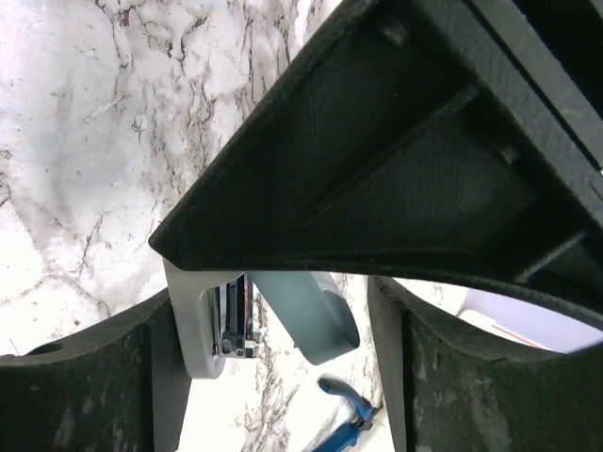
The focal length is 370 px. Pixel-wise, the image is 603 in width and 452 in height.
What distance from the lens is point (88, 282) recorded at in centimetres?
19.0

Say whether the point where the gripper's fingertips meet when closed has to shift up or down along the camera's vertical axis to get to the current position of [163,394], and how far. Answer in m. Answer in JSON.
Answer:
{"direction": "down", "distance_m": 0.022}

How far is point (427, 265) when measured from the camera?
81 mm

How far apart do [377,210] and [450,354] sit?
0.032 meters

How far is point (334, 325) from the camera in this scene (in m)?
0.109

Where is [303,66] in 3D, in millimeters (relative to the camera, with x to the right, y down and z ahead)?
(0, -28, 63)

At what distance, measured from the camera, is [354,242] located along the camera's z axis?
0.278 feet

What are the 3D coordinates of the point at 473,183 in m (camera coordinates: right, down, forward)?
(0.034, -0.009, 0.074)

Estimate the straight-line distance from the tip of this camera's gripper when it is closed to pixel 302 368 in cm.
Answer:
22.7

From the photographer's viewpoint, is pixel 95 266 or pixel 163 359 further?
pixel 95 266

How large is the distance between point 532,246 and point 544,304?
0.041ft

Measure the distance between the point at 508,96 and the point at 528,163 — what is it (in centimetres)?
1.6

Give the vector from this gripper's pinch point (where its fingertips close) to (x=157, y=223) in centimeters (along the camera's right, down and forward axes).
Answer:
(-7.6, -2.2, 5.6)

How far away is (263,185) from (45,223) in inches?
5.58

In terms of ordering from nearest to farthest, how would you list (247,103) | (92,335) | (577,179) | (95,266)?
1. (577,179)
2. (92,335)
3. (95,266)
4. (247,103)

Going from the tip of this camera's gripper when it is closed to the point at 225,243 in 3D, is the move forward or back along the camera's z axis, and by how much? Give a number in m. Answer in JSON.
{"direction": "back", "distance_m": 0.060}

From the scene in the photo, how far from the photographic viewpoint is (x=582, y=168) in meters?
0.061

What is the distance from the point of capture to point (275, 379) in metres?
0.323

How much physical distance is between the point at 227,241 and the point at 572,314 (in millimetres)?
77

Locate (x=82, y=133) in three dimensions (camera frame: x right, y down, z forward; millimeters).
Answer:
(-101, -44, 167)

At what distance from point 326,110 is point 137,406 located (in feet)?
0.237

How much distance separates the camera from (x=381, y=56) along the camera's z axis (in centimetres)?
6.4

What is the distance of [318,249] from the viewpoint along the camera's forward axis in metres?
0.087

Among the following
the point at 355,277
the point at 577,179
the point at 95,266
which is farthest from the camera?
the point at 355,277

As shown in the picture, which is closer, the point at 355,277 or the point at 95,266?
the point at 95,266

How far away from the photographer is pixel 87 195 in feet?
0.579

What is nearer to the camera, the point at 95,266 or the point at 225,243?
the point at 225,243
